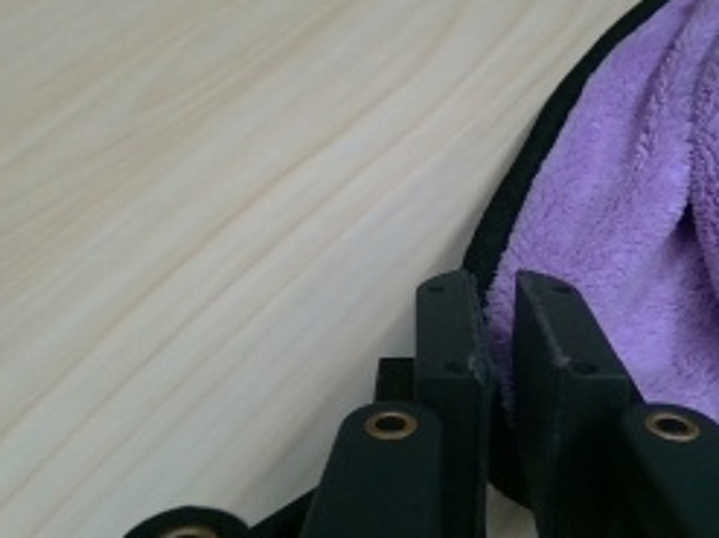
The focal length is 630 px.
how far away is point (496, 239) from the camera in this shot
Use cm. 14.1 cm
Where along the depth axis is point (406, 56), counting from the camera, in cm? 20.7 cm
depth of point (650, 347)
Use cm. 12.8 cm
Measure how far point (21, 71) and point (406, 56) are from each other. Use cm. 12.1 cm
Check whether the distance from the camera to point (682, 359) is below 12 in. Yes
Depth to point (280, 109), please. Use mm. 198 mm
